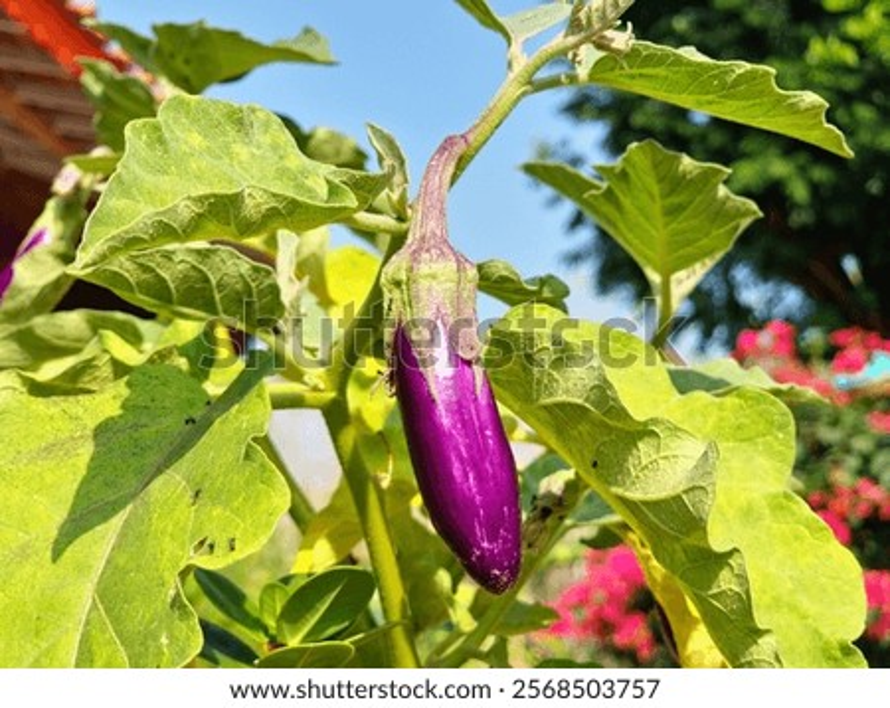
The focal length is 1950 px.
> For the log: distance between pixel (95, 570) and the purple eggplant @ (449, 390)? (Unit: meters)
0.119 meters.
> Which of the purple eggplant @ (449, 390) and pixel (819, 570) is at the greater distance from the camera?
Pixel (819, 570).
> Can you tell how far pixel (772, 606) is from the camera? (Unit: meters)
0.629 meters.
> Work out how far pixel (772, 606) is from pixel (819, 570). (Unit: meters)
0.022 meters.
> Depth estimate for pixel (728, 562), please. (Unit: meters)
0.576 meters.
